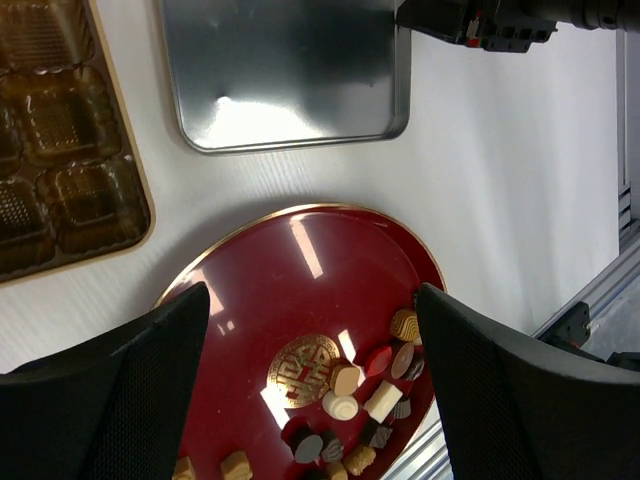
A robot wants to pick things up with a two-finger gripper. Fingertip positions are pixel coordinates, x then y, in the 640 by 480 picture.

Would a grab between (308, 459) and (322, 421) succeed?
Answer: Yes

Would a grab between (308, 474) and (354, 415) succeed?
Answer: Yes

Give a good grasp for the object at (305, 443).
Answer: [[279, 447], [345, 433]]

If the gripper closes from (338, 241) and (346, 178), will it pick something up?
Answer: Yes

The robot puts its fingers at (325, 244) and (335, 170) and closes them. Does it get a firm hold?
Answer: Yes

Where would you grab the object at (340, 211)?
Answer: [[327, 229], [333, 186]]

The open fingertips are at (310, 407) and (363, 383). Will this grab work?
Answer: Yes

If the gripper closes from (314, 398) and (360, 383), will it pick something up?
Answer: Yes

